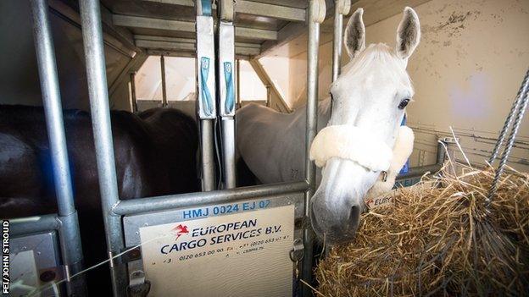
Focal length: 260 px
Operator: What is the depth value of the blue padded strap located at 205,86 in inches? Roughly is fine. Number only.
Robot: 40
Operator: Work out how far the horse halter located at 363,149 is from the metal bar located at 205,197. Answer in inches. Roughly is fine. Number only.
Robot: 24
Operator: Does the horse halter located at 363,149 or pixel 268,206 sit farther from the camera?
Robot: pixel 268,206
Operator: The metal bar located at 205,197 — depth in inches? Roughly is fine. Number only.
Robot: 39
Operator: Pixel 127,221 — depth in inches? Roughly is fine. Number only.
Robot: 36
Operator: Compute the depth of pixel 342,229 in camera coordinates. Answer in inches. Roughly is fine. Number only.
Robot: 37
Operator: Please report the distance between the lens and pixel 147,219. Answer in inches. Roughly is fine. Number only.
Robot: 37
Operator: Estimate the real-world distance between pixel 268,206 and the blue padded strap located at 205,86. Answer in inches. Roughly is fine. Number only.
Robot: 22
